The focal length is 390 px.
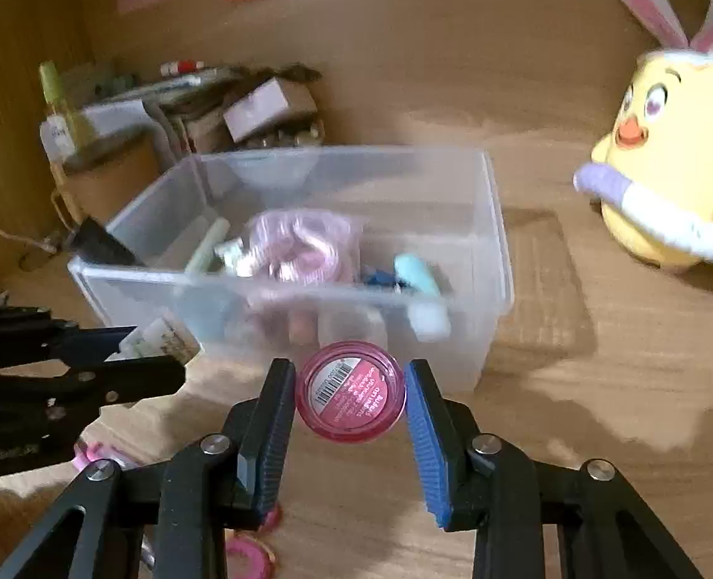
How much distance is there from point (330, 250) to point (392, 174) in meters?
0.091

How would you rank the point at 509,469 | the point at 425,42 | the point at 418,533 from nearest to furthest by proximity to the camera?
1. the point at 509,469
2. the point at 418,533
3. the point at 425,42

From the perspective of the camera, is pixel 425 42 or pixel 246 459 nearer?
pixel 246 459

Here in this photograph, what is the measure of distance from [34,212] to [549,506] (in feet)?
1.928

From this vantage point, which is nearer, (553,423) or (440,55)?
(553,423)

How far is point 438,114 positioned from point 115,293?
1.102 feet

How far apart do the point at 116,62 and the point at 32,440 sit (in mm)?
547

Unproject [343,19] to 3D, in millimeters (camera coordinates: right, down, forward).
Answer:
(-12, -270, 320)

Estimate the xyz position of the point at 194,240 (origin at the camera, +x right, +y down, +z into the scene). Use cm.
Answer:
(-14.5, -4.3, 32.4)

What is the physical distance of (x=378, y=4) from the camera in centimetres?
30.0

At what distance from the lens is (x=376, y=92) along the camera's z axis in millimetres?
365

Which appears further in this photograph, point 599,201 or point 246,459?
point 599,201

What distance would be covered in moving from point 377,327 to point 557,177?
0.309m

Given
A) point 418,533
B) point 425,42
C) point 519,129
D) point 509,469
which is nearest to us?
point 509,469

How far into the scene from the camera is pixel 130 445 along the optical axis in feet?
0.625

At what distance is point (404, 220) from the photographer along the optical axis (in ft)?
1.021

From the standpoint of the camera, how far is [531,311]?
0.795 ft

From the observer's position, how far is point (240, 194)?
1.078ft

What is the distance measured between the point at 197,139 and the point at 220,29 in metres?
0.150

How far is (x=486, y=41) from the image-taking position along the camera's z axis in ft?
0.972

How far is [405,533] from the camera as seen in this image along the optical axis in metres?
0.150

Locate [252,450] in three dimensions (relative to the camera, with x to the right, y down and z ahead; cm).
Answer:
(-2.2, 3.4, 7.4)

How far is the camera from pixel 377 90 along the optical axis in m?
0.364
